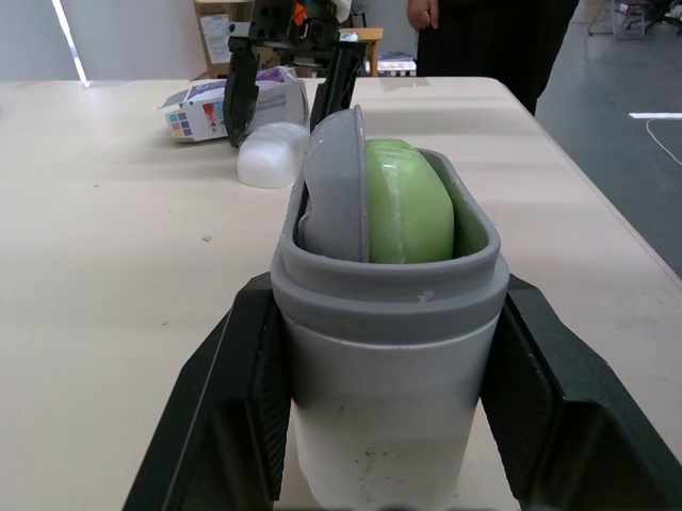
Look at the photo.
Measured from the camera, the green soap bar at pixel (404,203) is 7.4 cm away.
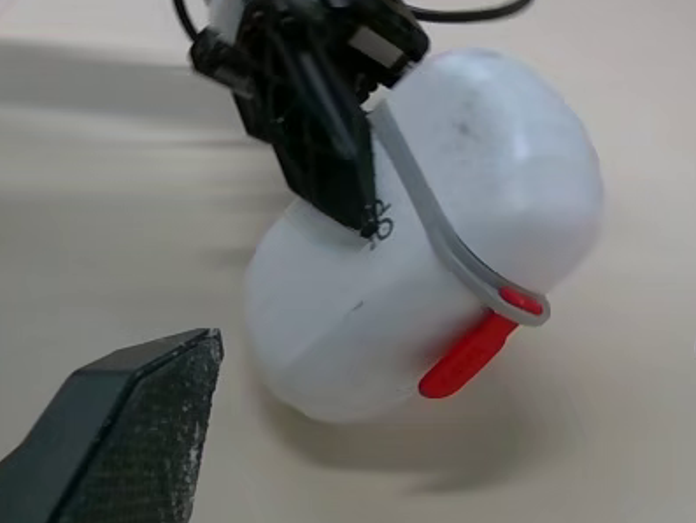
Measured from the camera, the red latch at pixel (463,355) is 17.7 cm away.
